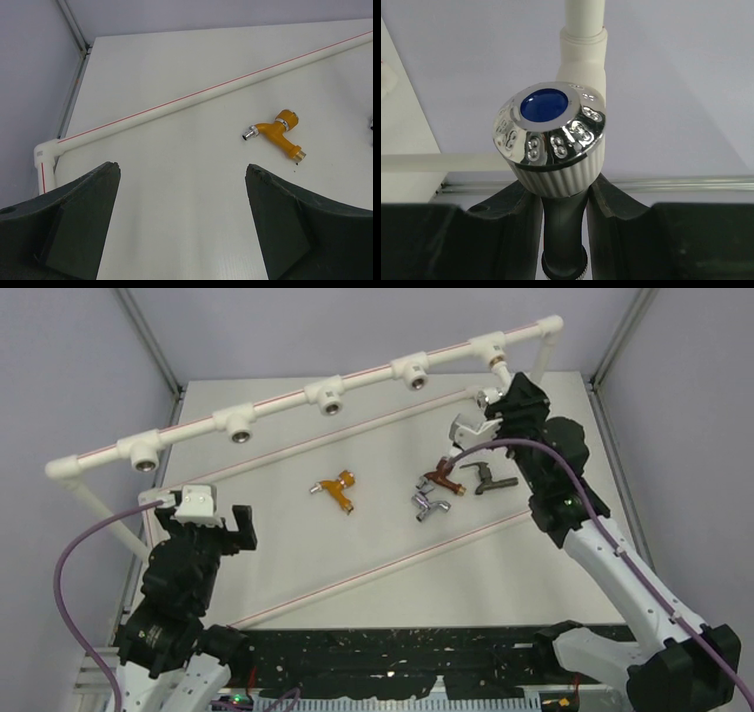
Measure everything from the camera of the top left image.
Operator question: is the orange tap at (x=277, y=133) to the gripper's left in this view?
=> No.
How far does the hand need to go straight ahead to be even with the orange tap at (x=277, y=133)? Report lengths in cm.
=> 20.2
